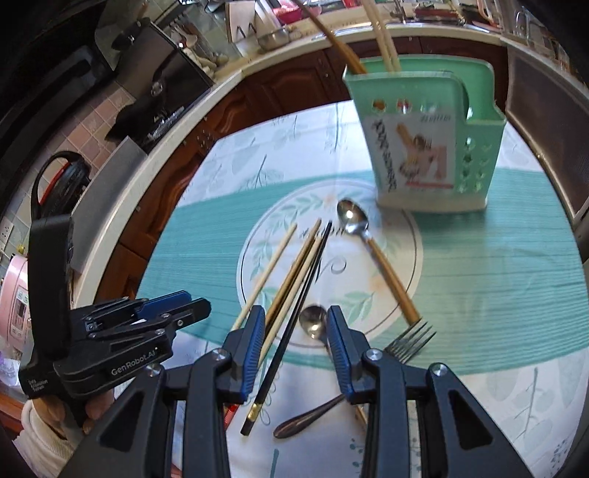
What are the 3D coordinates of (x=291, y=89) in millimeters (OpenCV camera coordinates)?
(-19, -728, 810)

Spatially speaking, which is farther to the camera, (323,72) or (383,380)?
(323,72)

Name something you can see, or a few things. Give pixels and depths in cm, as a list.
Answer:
- green tableware caddy (423, 139): 13.1 cm
- fork (409, 342): 15.3 cm
- black chopstick (290, 327): 20.2 cm
- wood-handled spoon (391, 275): 18.1 cm
- small spoon (313, 324): 19.3 cm

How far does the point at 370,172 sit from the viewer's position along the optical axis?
0.26 m

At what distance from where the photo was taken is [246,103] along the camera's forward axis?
2.638 feet

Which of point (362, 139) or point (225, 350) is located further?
point (362, 139)

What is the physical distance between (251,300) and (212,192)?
0.25 m

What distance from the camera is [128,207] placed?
0.42 m

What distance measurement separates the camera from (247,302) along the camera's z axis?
0.24 meters

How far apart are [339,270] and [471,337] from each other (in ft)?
0.45

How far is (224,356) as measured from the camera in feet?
0.25

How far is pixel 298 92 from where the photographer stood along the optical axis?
821 millimetres

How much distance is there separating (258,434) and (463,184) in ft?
0.96

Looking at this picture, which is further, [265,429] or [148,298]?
[148,298]

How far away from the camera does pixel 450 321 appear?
145mm

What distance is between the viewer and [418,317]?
0.16 metres

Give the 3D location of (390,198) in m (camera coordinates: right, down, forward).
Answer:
(0.093, -0.056, 0.206)

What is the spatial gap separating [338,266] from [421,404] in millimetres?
160
